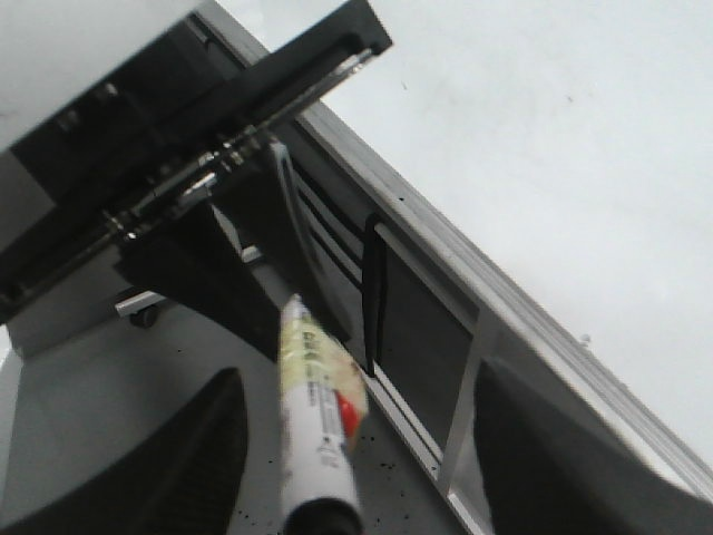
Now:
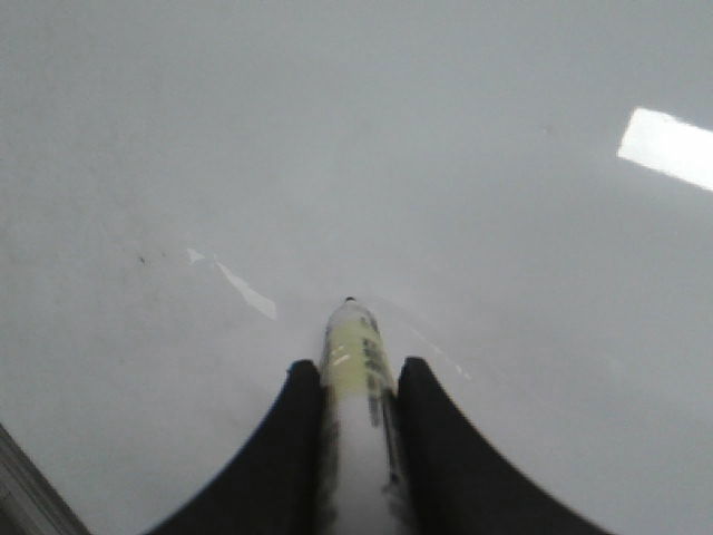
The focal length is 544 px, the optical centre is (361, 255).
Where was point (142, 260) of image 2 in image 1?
[569, 98]
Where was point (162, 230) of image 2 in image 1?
[589, 76]
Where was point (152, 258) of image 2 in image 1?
[578, 97]
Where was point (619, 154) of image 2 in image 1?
out of view
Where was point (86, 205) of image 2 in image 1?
[519, 59]
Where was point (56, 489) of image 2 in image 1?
[488, 254]
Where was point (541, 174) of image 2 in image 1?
out of view
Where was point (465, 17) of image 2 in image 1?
out of view
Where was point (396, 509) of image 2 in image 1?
on the gripper
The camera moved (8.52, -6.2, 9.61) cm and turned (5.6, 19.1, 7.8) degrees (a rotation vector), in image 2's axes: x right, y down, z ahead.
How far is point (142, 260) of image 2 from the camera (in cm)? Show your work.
Same point in image 1: (569, 98)
Lens distortion: small
With the camera's turn undone = (569, 98) rotated by (-5.6, -19.1, -7.8) degrees = (359, 149)
Disparity in x = 359 - 142 = 217 px
Pixels from centre = 359 - 361 = -2 px
Depth = (focal length * move right - pixels from centre * move ahead) / disparity = (544 * 8.52 - (-2) * 9.61) / 217 = (4634.88 - (-19.22)) / 217 = 4654.1 / 217 = 21.4 cm
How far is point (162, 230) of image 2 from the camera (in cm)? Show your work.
Same point in image 1: (589, 76)
Lens distortion: small
With the camera's turn undone = (589, 76) rotated by (-5.6, -19.1, -7.8) degrees = (373, 129)
Disparity in x = 373 - 162 = 211 px
Pixels from centre = 373 - 361 = 12 px
Depth = (focal length * move right - pixels from centre * move ahead) / disparity = (544 * 8.52 - 12 * 9.61) / 211 = (4634.88 - 115.32) / 211 = 4519.56 / 211 = 21.4 cm
